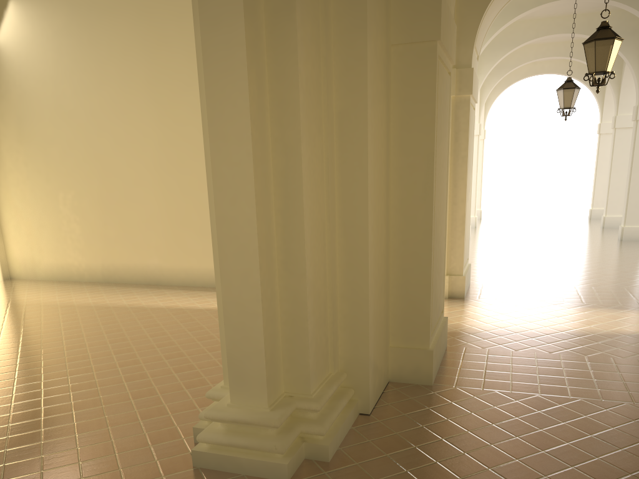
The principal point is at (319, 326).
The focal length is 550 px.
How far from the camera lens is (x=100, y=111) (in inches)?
464

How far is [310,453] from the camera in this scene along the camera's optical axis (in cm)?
469

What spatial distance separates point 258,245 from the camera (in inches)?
165

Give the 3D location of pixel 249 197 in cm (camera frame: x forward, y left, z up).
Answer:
(411, 52, 97)

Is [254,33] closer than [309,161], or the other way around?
[254,33]

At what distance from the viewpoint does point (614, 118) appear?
19684 millimetres

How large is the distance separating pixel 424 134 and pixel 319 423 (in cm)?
311

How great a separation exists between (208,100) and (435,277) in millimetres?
3305

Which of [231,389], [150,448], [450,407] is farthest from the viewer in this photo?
[450,407]

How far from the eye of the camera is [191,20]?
1061 cm

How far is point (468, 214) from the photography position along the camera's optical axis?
10.6 meters

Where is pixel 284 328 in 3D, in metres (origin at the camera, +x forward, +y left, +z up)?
(4.71, 0.30, -0.01)

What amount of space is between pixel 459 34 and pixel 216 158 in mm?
7005

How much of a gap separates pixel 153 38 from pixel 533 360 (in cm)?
957

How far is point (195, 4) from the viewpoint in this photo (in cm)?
420

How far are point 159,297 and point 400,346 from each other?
21.4ft

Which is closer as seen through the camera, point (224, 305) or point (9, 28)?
point (224, 305)

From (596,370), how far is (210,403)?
14.9 feet

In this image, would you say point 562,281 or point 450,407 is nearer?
point 450,407

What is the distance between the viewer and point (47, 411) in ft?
19.2

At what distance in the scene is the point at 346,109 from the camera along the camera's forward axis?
479cm

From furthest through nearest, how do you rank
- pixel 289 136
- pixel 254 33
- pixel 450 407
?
pixel 450 407
pixel 289 136
pixel 254 33

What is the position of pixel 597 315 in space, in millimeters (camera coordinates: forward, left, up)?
(8835, -4494, 174)
